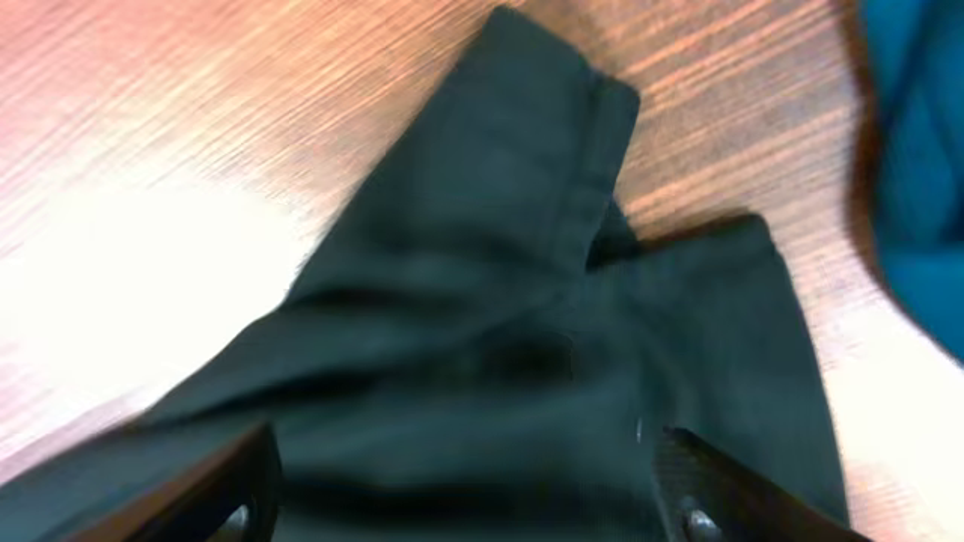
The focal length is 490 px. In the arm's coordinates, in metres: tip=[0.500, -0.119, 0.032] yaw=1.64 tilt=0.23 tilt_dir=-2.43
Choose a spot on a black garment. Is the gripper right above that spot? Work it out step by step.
Black garment: at (487, 347)
Going straight down, the gripper lands at: (498, 363)
Gap right in the picture ~ -0.003 m
Gap up in the picture ~ 0.005 m
Picture right, in the arm's axes = (cos(yaw), sin(yaw)) = (cos(1.64), sin(1.64)) = (-0.069, 0.998)
Picture up, in the arm's axes = (-sin(yaw), cos(yaw)) = (-0.998, -0.069)
Move = gap right * picture right + gap up * picture up = -0.003 * (-0.069, 0.998) + 0.005 * (-0.998, -0.069) = (-0.005, -0.003) m
Goal = tip + move = (0.500, -0.119) + (-0.005, -0.003) = (0.495, -0.122) m
Length of the move = sqrt((-0.005)**2 + (-0.003)**2) = 0.006 m
Lined up (within 0.02 m)? 0.006 < 0.02, so yes
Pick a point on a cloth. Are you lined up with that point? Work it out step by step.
Cloth: at (915, 36)
Going straight down, the gripper lands at: (498, 363)
Gap right in the picture ~ 0.082 m
Gap up in the picture ~ 0.079 m
Picture right, in the arm's axes = (cos(yaw), sin(yaw)) = (cos(1.64), sin(1.64)) = (-0.069, 0.998)
Picture up, in the arm's axes = (-sin(yaw), cos(yaw)) = (-0.998, -0.069)
Move = gap right * picture right + gap up * picture up = 0.082 * (-0.069, 0.998) + 0.079 * (-0.998, -0.069) = (-0.084, 0.076) m
Goal = tip + move = (0.500, -0.119) + (-0.084, 0.076) = (0.416, -0.043) m
Length of the move = sqrt((-0.084)**2 + 0.076**2) = 0.113 m
Lined up (within 0.02 m)? 0.113 >= 0.02, so no
